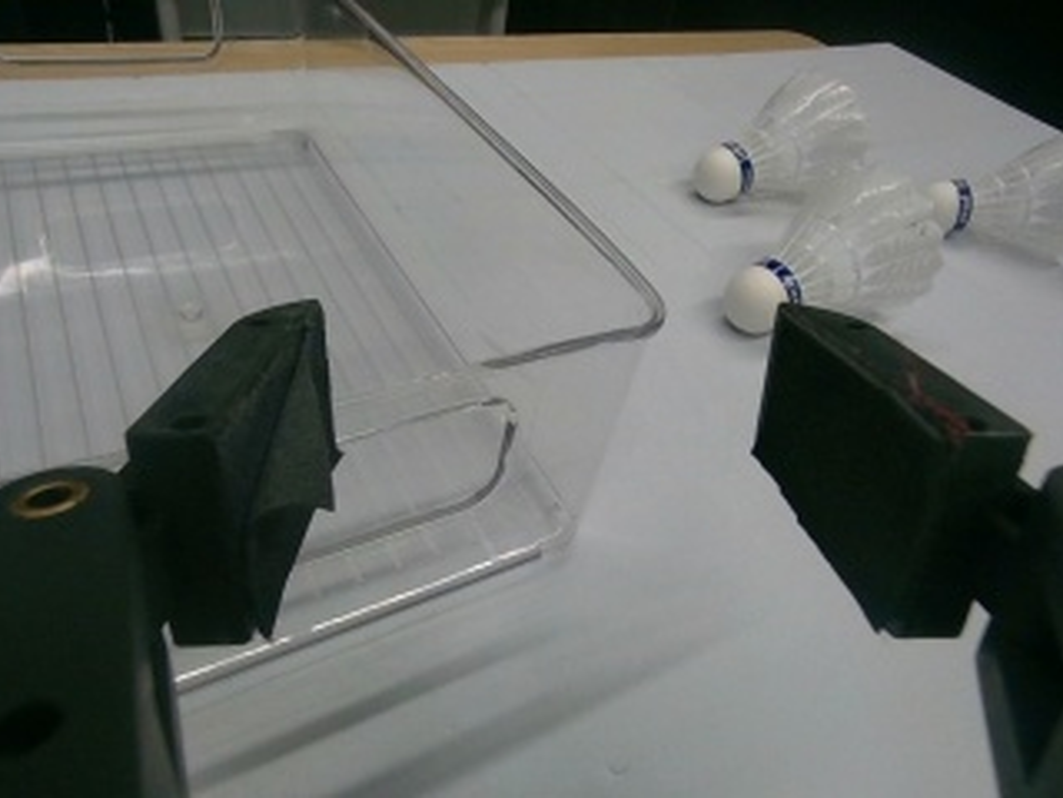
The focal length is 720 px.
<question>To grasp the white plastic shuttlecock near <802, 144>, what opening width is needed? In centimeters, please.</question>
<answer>It's about 4 cm across.</answer>
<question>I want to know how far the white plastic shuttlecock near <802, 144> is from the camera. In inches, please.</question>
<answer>It's 14 in away.</answer>
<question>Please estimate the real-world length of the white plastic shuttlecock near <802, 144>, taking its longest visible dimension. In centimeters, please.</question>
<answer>Roughly 8 cm.</answer>
